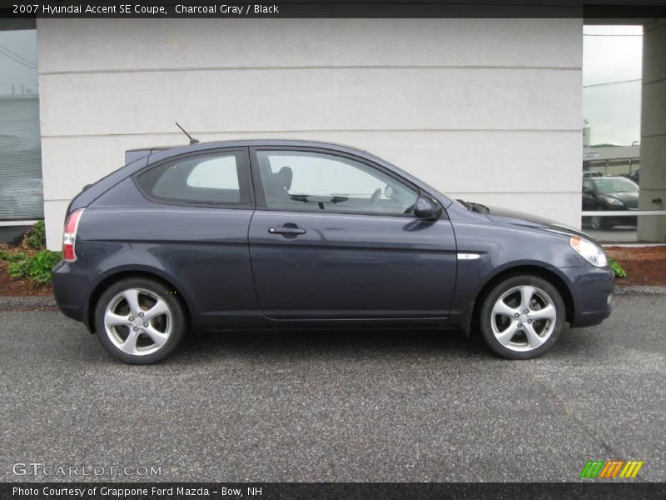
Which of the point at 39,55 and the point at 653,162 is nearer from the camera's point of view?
the point at 39,55

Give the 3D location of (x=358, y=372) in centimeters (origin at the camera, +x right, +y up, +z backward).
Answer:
(18, -87, -427)

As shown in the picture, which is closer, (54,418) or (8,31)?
(54,418)

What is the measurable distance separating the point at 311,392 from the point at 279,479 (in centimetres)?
111

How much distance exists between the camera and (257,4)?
801cm

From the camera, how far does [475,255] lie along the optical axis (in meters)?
4.29

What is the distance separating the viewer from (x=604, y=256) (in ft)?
15.0

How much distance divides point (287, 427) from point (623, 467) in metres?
1.72

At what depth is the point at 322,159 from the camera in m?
4.47

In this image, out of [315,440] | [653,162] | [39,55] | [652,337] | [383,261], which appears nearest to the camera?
[315,440]

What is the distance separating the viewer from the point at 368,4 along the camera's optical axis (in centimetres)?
805

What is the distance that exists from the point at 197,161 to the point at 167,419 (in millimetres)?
1915

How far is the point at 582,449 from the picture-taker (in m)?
3.07

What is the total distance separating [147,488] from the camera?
2723 mm

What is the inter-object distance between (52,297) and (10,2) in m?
4.61

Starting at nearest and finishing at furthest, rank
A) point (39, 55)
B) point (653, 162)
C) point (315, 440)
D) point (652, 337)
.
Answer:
point (315, 440) → point (652, 337) → point (39, 55) → point (653, 162)

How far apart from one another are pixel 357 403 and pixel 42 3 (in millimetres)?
7241

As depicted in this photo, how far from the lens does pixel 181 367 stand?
440 cm

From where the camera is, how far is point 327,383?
4047 millimetres

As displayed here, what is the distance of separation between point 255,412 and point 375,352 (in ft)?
4.59

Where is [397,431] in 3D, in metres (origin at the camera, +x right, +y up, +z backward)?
(0.35, -1.00, -3.29)

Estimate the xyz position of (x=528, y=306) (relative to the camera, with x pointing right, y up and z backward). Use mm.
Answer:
(1423, -410, -4363)

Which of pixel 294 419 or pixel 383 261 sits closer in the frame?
pixel 294 419
